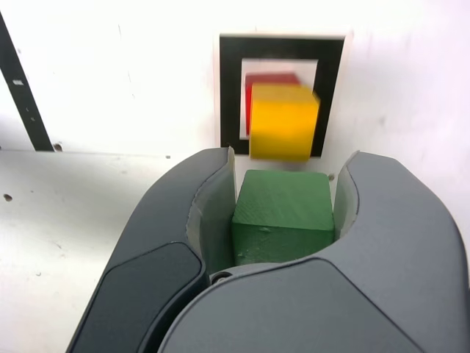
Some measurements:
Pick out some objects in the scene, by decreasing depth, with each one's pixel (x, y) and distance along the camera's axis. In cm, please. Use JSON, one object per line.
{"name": "red block", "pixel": [280, 78], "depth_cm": 22.9}
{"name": "yellow block", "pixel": [284, 117], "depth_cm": 17.5}

